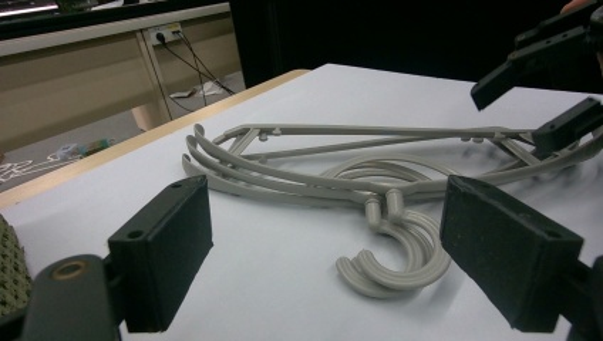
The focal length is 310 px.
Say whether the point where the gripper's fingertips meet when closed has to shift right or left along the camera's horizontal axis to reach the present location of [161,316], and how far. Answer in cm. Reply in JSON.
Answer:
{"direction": "left", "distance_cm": 4.1}

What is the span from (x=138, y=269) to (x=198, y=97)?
2285 millimetres

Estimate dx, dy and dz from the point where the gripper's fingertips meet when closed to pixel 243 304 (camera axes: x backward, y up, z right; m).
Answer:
(-0.104, -0.088, -0.051)

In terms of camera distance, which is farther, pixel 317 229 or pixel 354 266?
pixel 317 229

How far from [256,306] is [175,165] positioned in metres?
0.23

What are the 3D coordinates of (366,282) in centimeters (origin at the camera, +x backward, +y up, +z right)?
(-21.7, -7.9, 4.5)

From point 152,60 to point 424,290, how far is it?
152.3 centimetres

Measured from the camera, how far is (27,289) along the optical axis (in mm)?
231

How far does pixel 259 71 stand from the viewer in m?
1.43

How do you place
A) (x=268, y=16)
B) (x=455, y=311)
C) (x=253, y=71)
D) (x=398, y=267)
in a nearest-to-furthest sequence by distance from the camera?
(x=455, y=311)
(x=398, y=267)
(x=268, y=16)
(x=253, y=71)

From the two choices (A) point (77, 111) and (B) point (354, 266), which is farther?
(A) point (77, 111)

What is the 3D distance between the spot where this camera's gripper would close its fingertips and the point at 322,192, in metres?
0.17

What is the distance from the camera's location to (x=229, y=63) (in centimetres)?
162.5

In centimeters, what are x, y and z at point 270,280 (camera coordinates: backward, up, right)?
(-23.3, -8.3, -2.3)

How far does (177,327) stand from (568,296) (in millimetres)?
217

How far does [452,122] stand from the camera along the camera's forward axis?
414mm

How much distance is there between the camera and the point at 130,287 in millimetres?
66

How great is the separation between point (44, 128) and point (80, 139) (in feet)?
2.00

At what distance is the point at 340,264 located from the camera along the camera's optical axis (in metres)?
0.22

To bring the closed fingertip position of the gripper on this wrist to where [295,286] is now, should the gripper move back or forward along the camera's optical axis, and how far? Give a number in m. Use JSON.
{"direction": "forward", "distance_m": 0.113}

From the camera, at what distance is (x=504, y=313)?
0.245 ft

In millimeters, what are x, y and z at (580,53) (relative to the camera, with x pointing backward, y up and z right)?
(-236, 90, 215)

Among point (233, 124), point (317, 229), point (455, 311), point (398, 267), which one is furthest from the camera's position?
point (233, 124)

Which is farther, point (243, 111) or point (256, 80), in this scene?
point (256, 80)

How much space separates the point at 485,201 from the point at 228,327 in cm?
18.5

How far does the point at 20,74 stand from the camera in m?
1.14

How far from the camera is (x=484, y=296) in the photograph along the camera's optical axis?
0.21m
